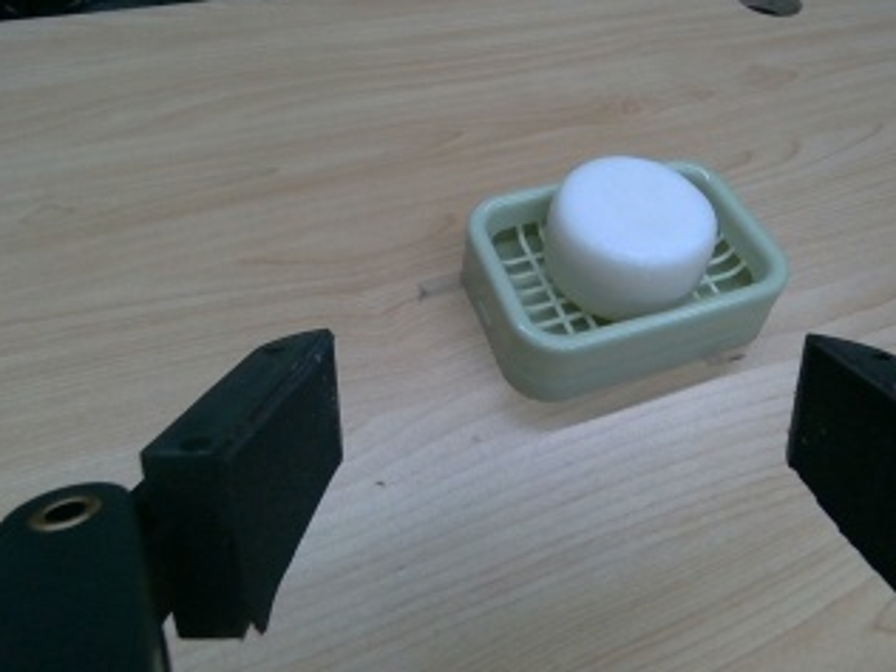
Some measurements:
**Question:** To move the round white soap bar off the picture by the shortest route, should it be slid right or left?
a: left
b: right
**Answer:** b: right

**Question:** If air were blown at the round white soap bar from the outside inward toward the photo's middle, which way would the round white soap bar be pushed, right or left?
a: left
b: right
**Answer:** a: left

